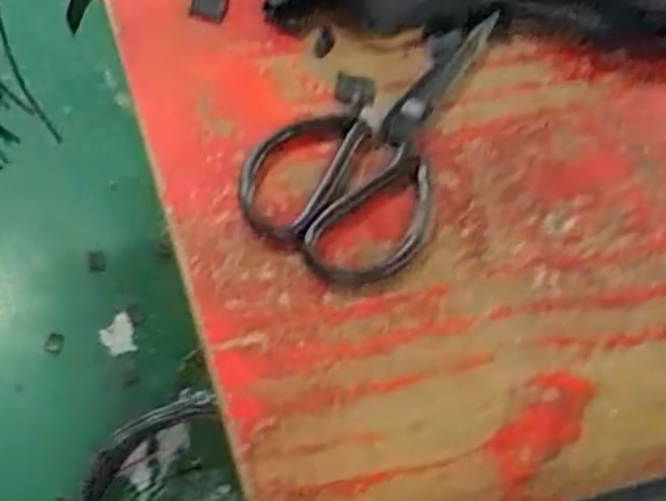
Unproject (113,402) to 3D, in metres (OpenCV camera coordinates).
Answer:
(-0.326, 0.226, 1.156)

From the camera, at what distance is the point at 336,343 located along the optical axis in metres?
0.457

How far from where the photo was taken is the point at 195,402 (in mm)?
1167

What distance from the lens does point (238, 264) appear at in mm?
466

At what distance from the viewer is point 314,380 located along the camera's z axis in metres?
0.446

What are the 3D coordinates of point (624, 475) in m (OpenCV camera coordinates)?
(0.151, 0.120, 0.452)

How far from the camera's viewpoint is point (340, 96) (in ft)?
1.755

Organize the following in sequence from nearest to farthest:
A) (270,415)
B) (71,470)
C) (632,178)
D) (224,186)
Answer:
(270,415)
(224,186)
(632,178)
(71,470)

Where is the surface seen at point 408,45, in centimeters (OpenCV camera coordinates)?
(4.7, -13.4, 56.2)

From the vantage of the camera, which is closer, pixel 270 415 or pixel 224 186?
pixel 270 415

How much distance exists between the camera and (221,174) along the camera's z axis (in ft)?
1.602

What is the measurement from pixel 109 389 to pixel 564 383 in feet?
2.760

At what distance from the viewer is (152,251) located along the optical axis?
1.251m

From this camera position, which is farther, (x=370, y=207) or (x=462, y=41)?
(x=462, y=41)

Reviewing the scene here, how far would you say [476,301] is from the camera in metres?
0.488

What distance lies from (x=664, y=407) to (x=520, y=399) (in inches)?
3.16

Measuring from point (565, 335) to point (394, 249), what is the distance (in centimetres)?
10.8

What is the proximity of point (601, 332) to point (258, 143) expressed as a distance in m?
0.228

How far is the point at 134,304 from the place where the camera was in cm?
121.8

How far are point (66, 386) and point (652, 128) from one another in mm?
879

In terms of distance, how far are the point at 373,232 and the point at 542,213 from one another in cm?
11.0

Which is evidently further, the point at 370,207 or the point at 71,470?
the point at 71,470

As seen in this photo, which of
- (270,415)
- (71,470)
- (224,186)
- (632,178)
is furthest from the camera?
(71,470)
